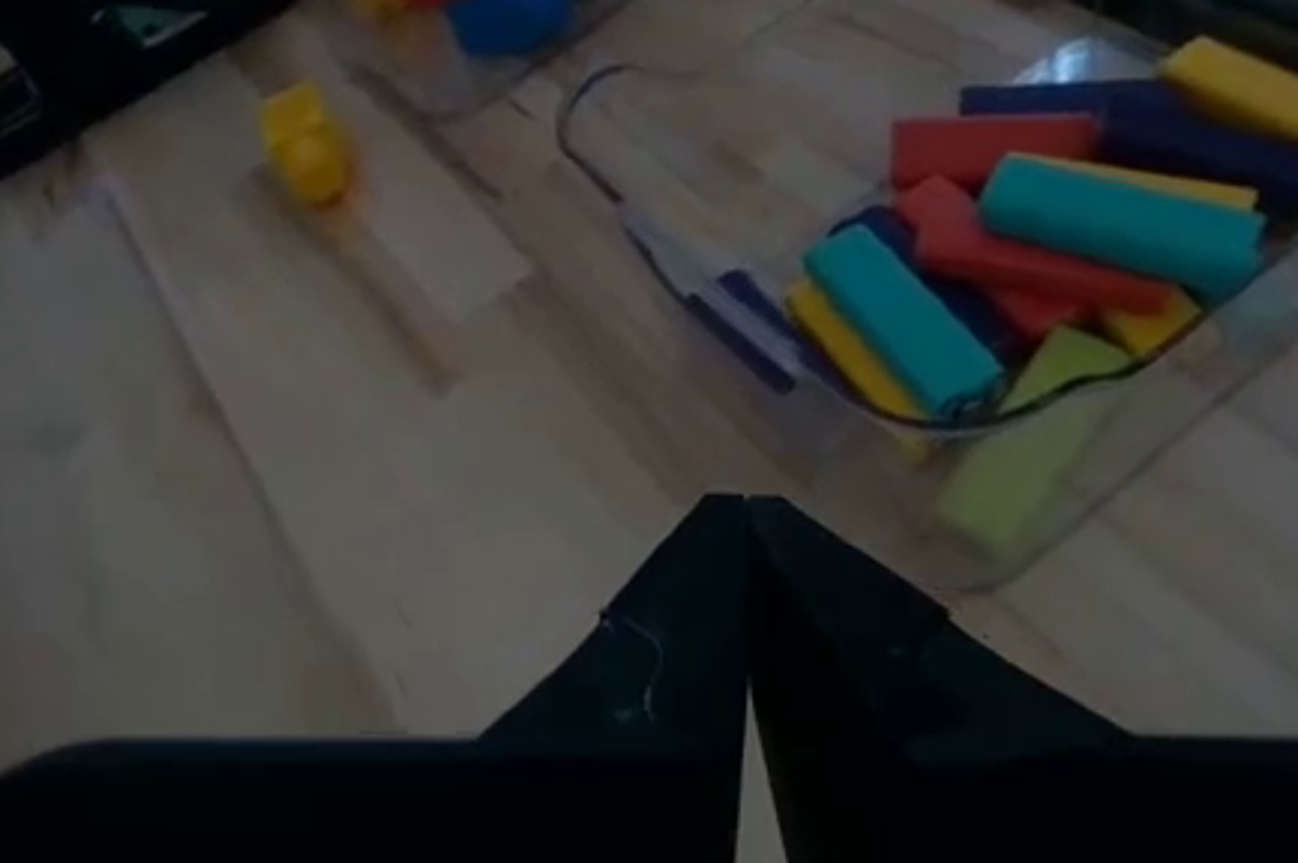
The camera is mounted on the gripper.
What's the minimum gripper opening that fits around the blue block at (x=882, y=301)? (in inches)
about 1.0 inches
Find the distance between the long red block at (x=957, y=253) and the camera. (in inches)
about 12.2 inches
